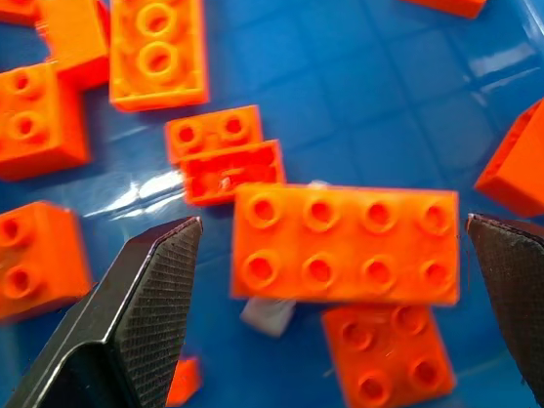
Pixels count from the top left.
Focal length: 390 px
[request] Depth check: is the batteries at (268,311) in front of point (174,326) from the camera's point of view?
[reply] no
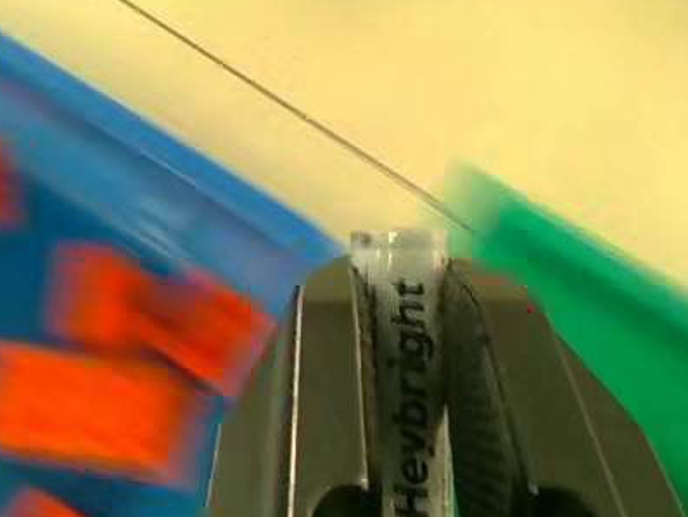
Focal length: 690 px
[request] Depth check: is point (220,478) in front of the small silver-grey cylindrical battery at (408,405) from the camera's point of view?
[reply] yes
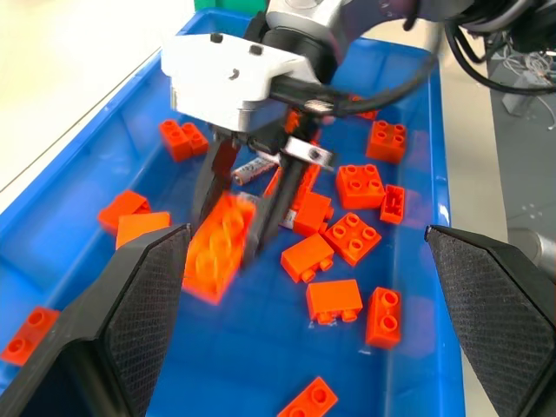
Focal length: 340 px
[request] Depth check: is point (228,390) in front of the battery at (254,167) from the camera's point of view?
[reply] yes
